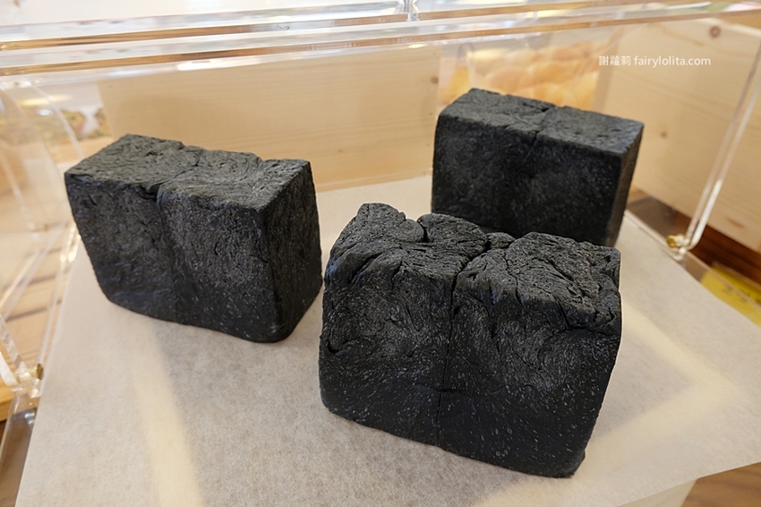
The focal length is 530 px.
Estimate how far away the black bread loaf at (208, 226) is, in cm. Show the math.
Edges: (76, 226), (319, 226)
Actual size ≈ 21.9 cm
Size in the image = 319 − 76 = 243 px
Distance from the camera = focal length × actual size / size in the image = 530 × 21.9 / 243 = 47.8 cm
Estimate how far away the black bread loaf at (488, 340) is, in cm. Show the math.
Edges: (322, 307), (613, 368)
Actual size ≈ 20.8 cm
Size in the image = √((613 − 322)² + (368 − 307)²) = 297 px
Distance from the camera = focal length × actual size / size in the image = 530 × 20.8 / 297 = 37.1 cm
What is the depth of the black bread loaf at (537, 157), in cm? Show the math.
Edges: (433, 147), (630, 186)
Actual size ≈ 21.0 cm
Size in the image = √((630 − 433)² + (186 − 147)²) = 201 px
Distance from the camera = focal length × actual size / size in the image = 530 × 21.0 / 201 = 55.4 cm
